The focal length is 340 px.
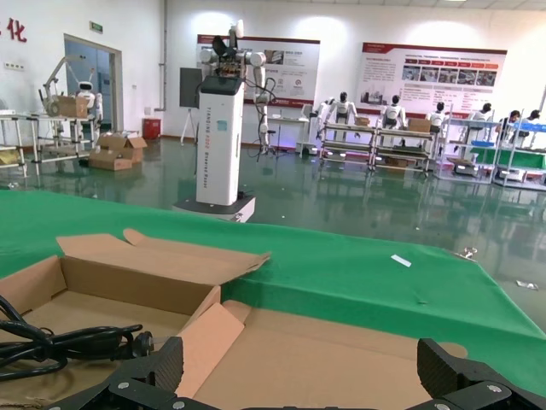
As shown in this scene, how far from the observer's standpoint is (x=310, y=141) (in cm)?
633.8

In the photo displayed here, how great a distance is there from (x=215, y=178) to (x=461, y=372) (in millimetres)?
2575

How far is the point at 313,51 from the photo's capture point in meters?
6.09

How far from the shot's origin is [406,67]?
19.526ft

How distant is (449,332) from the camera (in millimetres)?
462

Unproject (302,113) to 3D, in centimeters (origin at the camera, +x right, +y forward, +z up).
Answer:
(52.4, 635.4, 178.2)

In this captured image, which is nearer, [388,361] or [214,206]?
[388,361]

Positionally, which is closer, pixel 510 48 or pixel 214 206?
pixel 214 206

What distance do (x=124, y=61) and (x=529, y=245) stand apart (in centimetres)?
658.0

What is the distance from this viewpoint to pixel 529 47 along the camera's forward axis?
5.57m

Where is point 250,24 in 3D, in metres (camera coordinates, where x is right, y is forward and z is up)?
(-0.451, 6.133, 3.371)

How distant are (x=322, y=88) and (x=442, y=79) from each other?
2134 mm

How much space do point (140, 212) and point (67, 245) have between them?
30.8 cm

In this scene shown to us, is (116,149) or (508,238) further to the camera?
(116,149)

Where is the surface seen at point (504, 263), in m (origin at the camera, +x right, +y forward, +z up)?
(1.873, 2.696, -0.460)

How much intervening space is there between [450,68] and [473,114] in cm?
90.0

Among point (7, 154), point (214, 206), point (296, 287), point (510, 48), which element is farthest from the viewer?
point (510, 48)

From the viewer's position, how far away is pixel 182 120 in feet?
22.40

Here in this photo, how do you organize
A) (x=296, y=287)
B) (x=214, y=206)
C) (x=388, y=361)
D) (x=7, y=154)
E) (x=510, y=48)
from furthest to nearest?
(x=510, y=48) → (x=7, y=154) → (x=214, y=206) → (x=296, y=287) → (x=388, y=361)

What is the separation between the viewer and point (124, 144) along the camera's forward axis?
4757 mm

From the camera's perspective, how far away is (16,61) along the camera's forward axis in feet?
14.66

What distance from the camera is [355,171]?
571.8 centimetres

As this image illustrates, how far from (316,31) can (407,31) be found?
5.194ft
